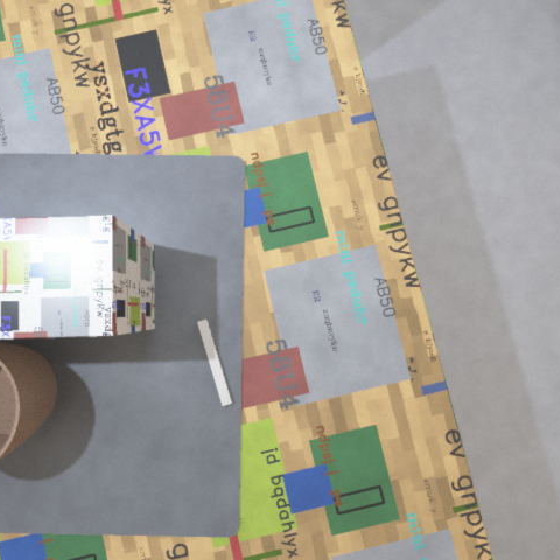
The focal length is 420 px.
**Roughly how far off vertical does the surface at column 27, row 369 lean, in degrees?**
Approx. 4°

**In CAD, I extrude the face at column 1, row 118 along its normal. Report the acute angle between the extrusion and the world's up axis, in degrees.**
Approx. 0°

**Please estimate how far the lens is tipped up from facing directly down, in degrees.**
Approx. 6°

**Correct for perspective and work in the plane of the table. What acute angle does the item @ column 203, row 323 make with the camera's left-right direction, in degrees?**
Approx. 72°

